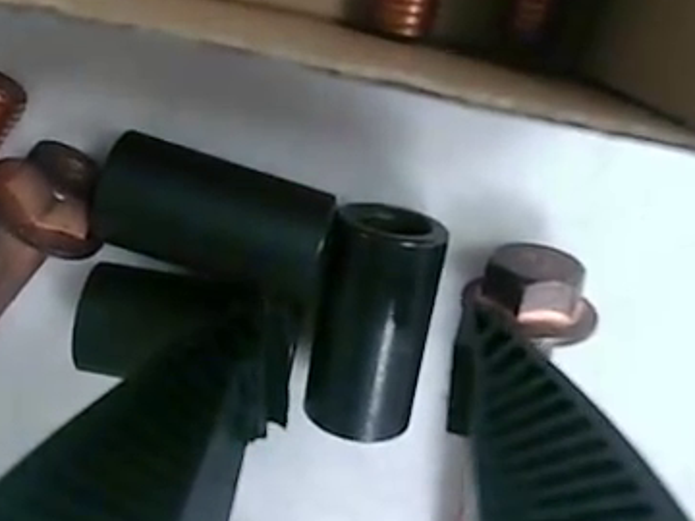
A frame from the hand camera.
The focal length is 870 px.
I'd like to know the width of the short black cylindrical sleeve. Report lengths in inches. Number only.

0.7

How long would the short black cylindrical sleeve be if I held it up to a ruler? Report lengths in inches. Number only.

1.4

